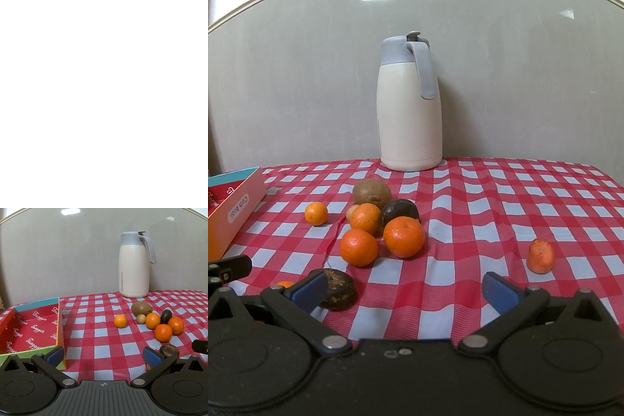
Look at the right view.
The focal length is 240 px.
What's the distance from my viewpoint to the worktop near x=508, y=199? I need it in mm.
About 341 mm from the camera.
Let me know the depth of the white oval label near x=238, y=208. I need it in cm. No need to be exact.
Roughly 29 cm.
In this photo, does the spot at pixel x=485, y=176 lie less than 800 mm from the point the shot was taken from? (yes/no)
Yes.
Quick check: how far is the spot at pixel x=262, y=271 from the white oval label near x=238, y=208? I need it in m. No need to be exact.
Best guess: 0.14 m.
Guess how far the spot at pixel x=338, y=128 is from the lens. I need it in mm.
Its depth is about 547 mm.
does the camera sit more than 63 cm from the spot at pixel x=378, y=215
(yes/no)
No.
